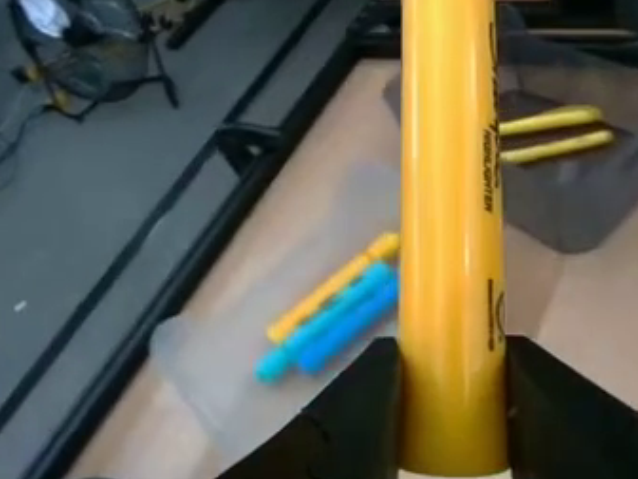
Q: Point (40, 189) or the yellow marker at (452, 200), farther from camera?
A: point (40, 189)
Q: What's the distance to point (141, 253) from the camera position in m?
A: 2.01
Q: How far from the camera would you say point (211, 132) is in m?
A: 2.31
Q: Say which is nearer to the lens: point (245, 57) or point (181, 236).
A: point (181, 236)
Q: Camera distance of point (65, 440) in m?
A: 0.47
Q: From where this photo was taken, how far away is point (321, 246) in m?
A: 0.50
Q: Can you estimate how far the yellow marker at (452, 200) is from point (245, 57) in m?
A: 2.59
